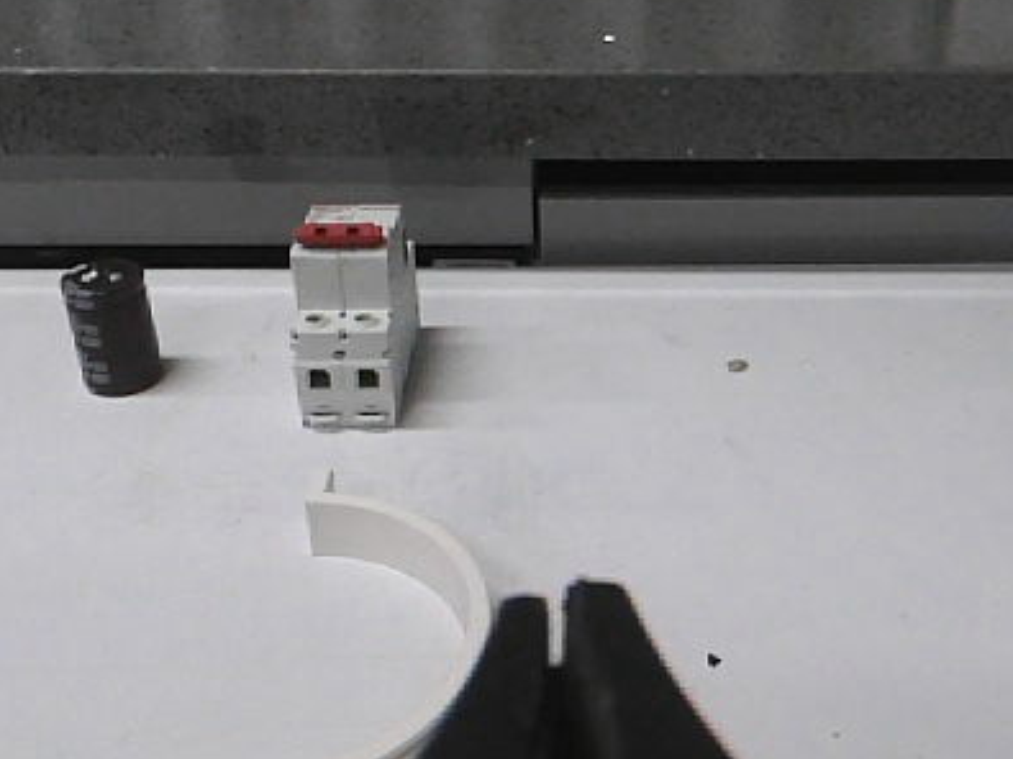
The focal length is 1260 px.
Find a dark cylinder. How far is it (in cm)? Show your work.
Location: (103, 293)
Edges: (97, 260), (125, 393)
Span in the image = sqrt((125 - 97)**2 + (393 - 260)**2) = 136 px
Physical span ~ 5.2 cm
Distance = focal length * physical span / span in the image = 1260 * 5.2 / 136 = 48.2 cm
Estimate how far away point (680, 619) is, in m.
0.378
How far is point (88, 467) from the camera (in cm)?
45.4
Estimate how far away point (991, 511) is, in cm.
42.0
